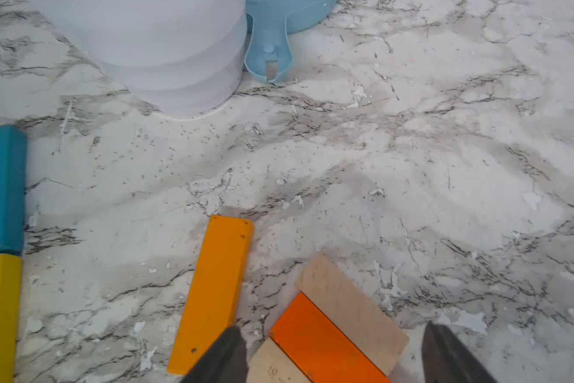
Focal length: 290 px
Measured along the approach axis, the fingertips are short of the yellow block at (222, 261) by 8.5 centimetres.
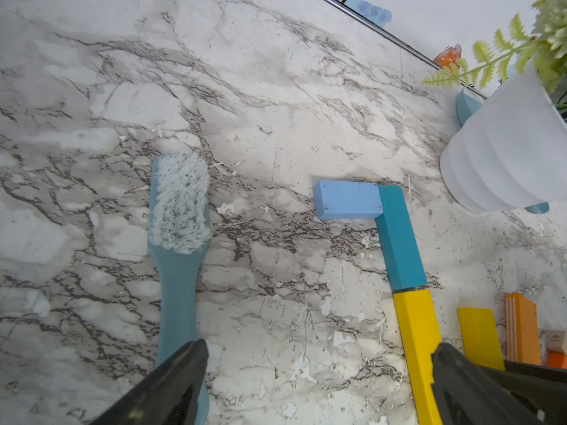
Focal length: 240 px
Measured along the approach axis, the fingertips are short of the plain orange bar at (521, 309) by 11.1 centimetres.
